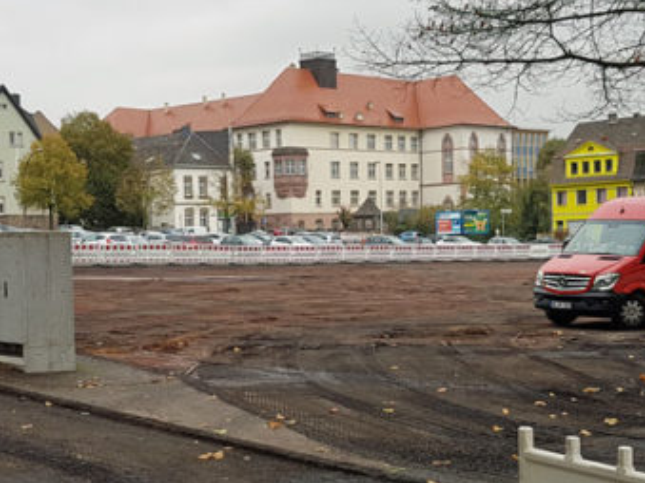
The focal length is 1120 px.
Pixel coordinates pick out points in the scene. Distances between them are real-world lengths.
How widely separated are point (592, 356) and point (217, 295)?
595 inches

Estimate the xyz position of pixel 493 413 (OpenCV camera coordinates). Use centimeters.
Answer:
(173, 174, 1120)

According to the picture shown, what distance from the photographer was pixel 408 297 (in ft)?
96.9

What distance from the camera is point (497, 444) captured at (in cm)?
959

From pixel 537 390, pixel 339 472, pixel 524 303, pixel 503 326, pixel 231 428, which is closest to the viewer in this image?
pixel 339 472

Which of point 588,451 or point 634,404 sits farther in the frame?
point 634,404

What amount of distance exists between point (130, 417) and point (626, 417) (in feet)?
16.0

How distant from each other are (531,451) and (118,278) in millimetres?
35150

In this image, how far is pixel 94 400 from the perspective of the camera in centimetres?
1188

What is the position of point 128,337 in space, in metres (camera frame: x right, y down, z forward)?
(-3.17, 1.58, 18.45)

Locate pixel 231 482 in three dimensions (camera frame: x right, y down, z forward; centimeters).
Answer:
(-68, 179, 828)

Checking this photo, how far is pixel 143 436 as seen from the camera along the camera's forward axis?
33.1ft

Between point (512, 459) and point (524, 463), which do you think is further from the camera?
point (512, 459)

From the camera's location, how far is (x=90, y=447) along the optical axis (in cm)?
955

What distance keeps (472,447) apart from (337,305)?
664 inches

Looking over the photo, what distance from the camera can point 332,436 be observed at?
10.0 metres

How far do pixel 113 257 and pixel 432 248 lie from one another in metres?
19.5

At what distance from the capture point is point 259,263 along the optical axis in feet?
174

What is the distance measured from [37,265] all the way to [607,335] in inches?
397

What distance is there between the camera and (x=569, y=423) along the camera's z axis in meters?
10.6

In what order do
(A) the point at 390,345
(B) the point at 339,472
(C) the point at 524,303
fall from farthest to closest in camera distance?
(C) the point at 524,303
(A) the point at 390,345
(B) the point at 339,472

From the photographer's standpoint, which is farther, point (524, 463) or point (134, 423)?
point (134, 423)

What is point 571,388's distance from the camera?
42.1 feet
